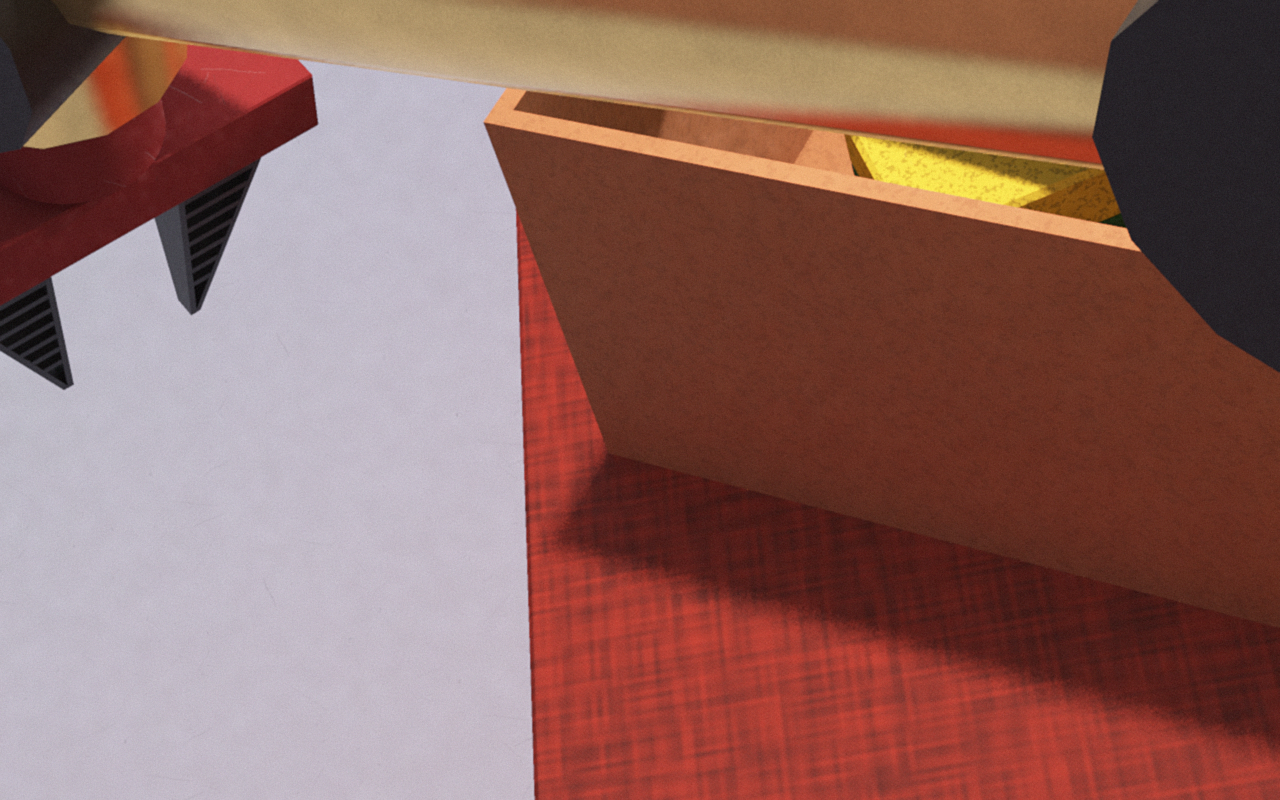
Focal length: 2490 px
The camera is separated from the surface at (516,442) by 205.8 cm.
Measured from the camera, the surface at (761,248) is 77.3 cm away.
Between the surface at (117,152) and the surface at (565,650), the one more in the foreground is the surface at (117,152).
The camera sees the surface at (326,474) at a depth of 208.3 cm.
The camera is separated from the surface at (735,411) by 85.3 cm.
The surface at (326,474) lies at a distance from the surface at (117,152) of about 134.9 cm.
Measured from the camera, the surface at (975,787) is 79.1 cm away.
The surface at (975,787) and the surface at (565,650) sit about 15.4 cm from each other.
